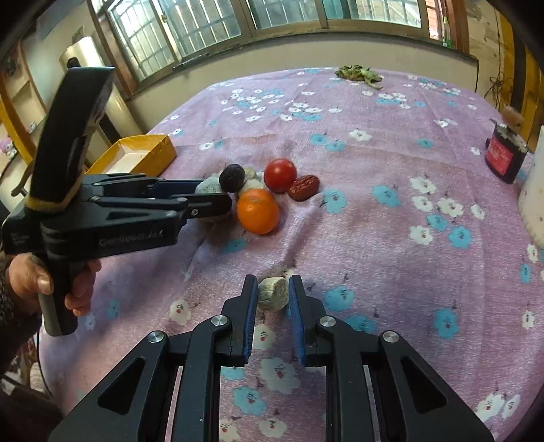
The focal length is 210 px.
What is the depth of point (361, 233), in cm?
14.6
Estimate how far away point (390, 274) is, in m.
0.123
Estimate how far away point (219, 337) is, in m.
0.071
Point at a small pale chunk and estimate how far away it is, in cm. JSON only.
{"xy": [272, 293], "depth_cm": 11.8}
